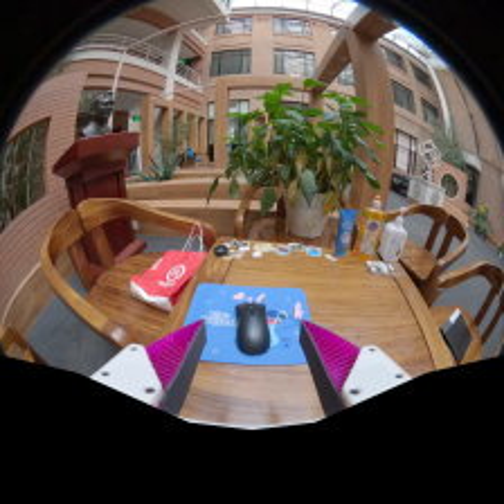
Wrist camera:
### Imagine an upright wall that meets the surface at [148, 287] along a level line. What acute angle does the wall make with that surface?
Roughly 72°.

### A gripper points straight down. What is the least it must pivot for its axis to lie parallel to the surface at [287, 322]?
Roughly 89°.

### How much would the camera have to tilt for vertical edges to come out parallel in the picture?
Roughly 31°.

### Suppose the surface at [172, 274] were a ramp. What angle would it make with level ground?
Roughly 17°.

